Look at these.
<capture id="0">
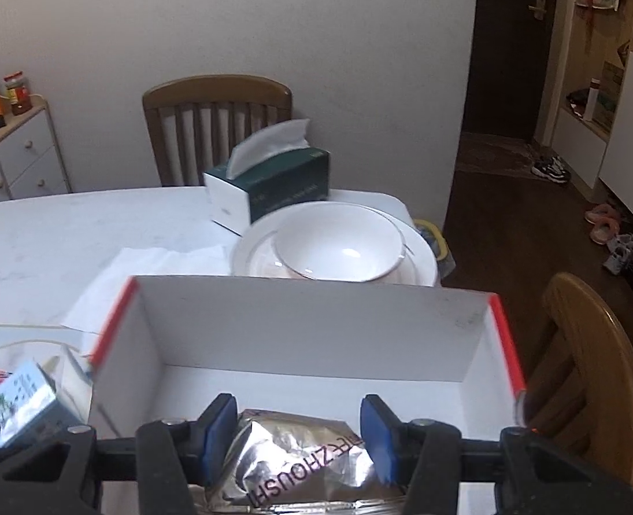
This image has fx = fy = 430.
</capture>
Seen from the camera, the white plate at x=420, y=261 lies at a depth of 425 mm.
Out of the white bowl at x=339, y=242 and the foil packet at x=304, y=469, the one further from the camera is the white bowl.
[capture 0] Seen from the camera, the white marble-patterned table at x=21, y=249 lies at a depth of 531 mm.
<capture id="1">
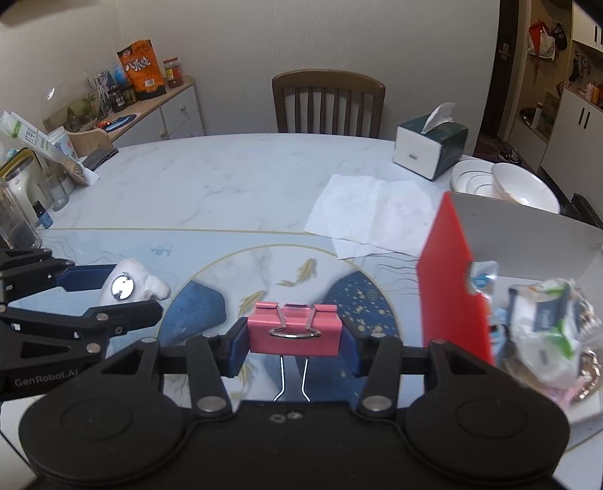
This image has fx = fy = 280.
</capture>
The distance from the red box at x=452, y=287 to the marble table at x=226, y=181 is 373 mm.
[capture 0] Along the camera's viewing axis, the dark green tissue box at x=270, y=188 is 510 mm out.
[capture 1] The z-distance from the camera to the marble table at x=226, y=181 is 442 mm.
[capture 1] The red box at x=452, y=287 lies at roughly 197 mm from the camera.
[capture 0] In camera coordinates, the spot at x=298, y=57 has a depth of 1109 mm.
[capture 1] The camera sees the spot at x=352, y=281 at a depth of 299 mm.
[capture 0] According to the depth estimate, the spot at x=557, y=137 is 2552 mm from the camera.
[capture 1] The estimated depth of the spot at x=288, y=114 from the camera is 1101 mm.
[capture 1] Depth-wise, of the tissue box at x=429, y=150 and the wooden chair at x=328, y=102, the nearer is the tissue box.
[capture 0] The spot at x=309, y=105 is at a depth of 1197 mm.
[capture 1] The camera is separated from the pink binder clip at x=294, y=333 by 129 mm.
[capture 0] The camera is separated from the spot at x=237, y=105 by 1168 mm.
